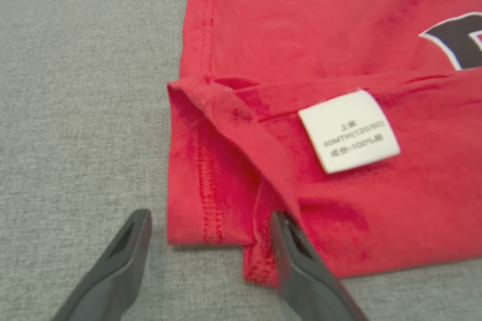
**In this gripper camera view, is the white label too wide to fit between fingers that open to 0.01 m? (yes/no)**
yes

**left or right: which way must the white label shift to be centred horizontally in the frame?**
left

